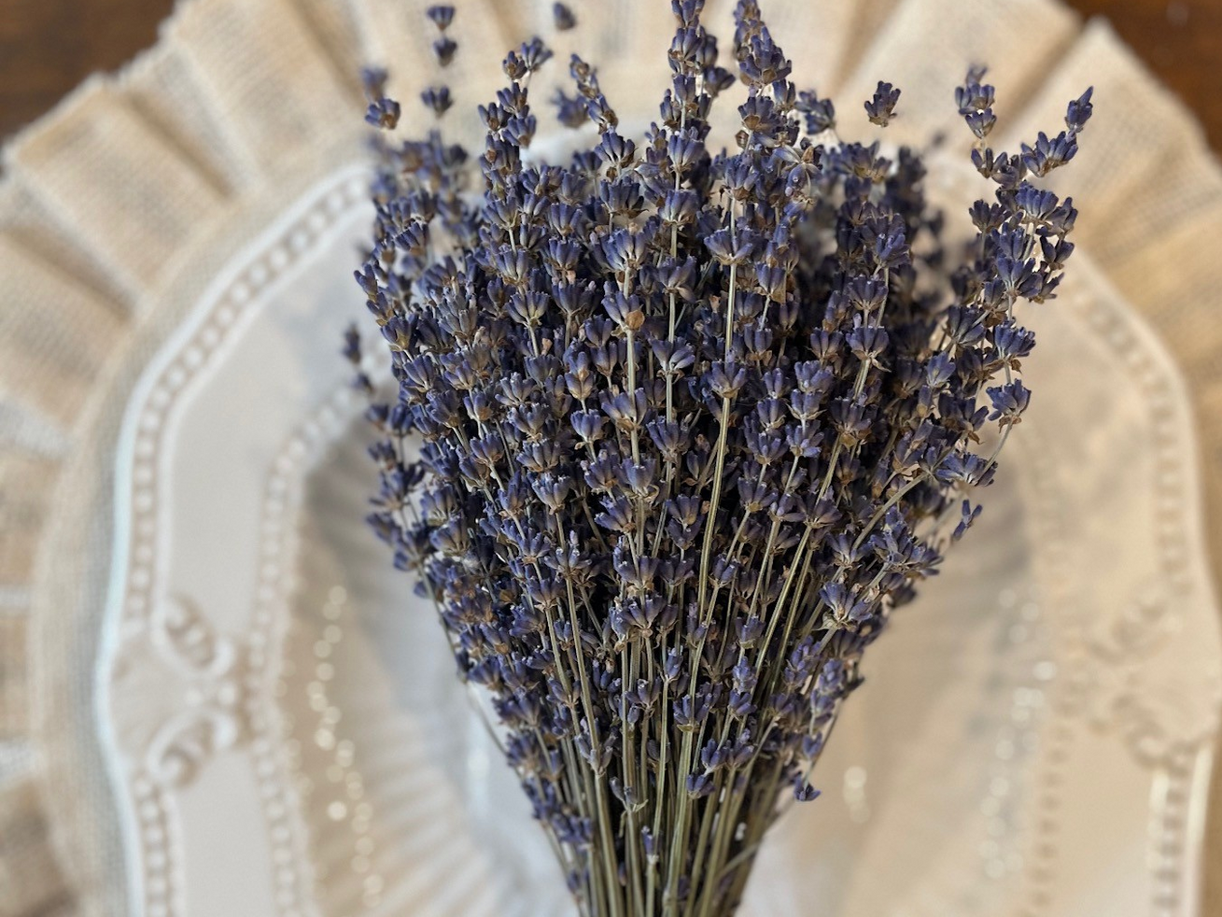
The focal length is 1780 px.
depth reading for the white decorative platter ... 466 mm
the spot at pixel [714, 646]/the spot at pixel [211, 31] farther from lens ... the spot at pixel [211, 31]
sensor-to-spot at pixel [275, 494] distance ... 439 mm
distance from camera to the spot at pixel [1005, 521] ... 460 mm
